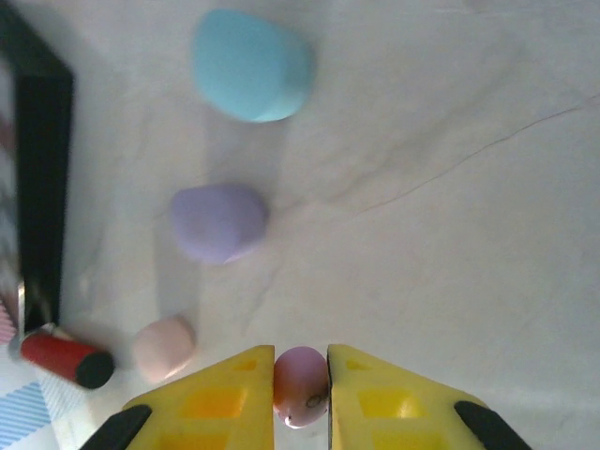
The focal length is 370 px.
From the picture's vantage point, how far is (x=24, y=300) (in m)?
0.429

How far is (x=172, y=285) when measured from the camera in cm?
27.6

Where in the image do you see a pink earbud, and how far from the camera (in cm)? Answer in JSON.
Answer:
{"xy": [300, 385], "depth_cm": 8.5}

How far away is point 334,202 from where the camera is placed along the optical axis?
0.549 feet

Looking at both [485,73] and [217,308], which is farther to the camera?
[217,308]

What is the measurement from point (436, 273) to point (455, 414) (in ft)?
0.298

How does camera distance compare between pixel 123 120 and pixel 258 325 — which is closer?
pixel 258 325

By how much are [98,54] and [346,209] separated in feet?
0.774

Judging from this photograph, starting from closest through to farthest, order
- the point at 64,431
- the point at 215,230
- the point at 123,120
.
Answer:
the point at 215,230 → the point at 123,120 → the point at 64,431

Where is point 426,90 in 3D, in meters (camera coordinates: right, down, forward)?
(0.047, -0.049, 0.132)

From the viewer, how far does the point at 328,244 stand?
0.174 meters

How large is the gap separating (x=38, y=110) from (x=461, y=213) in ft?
1.101

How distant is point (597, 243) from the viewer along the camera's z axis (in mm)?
110

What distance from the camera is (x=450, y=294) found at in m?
0.142

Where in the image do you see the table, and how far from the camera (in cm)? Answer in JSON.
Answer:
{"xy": [450, 234], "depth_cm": 13.7}

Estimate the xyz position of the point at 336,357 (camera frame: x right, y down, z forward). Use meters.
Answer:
(0.009, 0.029, 0.081)

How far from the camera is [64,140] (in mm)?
334

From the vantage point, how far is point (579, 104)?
10.6 cm

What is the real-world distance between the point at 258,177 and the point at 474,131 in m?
0.107
